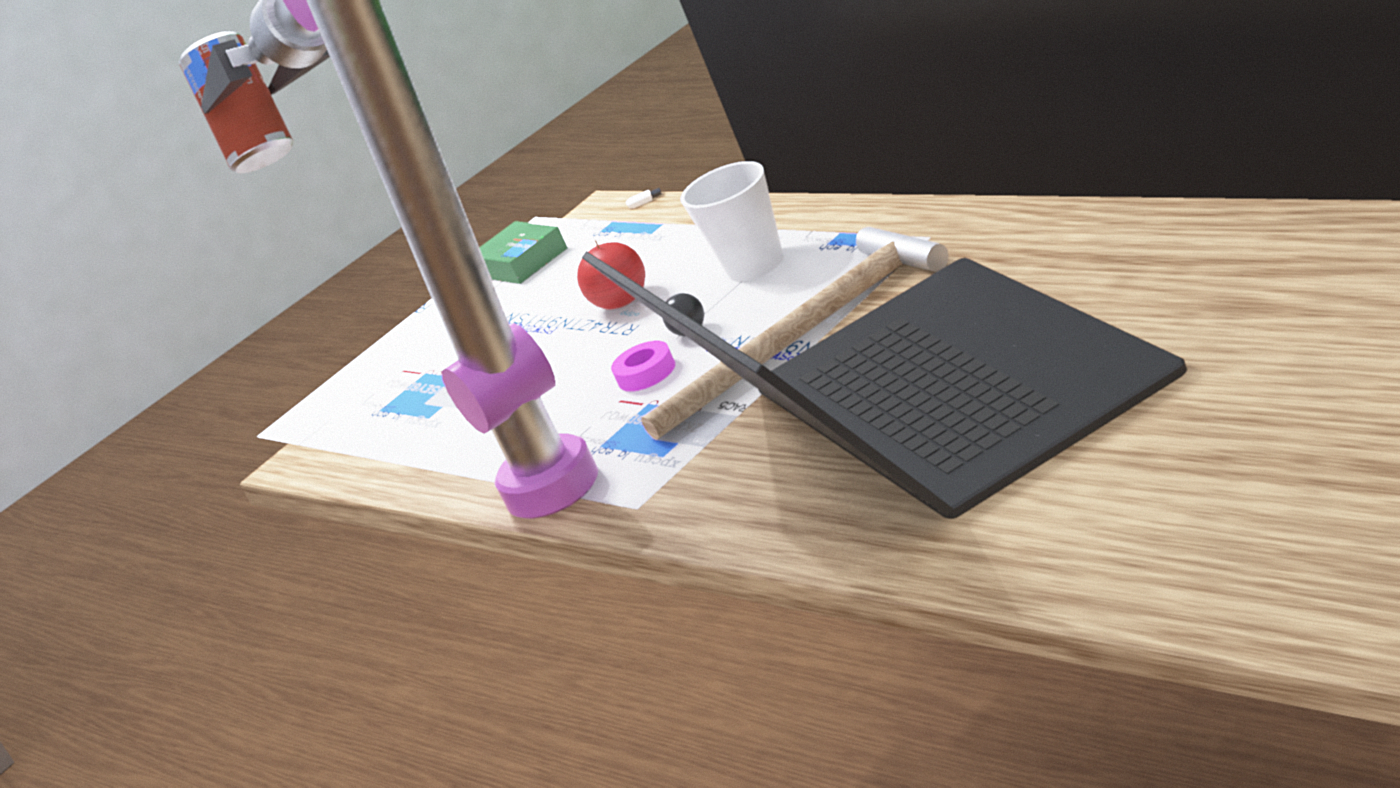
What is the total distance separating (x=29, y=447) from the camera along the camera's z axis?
186.37 inches

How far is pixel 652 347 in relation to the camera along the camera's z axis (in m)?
2.132

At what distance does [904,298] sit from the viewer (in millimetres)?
2036

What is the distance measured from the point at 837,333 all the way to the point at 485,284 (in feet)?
1.138

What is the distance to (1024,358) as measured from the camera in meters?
1.861

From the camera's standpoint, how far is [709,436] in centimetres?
197.9

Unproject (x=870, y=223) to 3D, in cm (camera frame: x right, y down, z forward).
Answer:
(17.2, -17.2, 223.1)

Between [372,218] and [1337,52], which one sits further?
[372,218]

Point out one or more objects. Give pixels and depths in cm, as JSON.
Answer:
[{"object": "box", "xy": [522, 251], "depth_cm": 243.5}, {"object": "laptop", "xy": [951, 380], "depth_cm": 187.4}]

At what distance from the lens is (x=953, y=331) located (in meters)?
1.948

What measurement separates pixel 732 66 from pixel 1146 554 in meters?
1.249

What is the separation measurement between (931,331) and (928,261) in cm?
13.0

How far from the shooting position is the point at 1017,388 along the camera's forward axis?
1.822 metres

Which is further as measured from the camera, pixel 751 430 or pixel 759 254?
pixel 759 254

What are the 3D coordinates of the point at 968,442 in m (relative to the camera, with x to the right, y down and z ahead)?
(0.216, 0.039, 1.779)

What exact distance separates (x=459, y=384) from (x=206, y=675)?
2.013 meters

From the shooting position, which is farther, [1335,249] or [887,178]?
[887,178]

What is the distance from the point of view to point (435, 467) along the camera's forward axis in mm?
2133
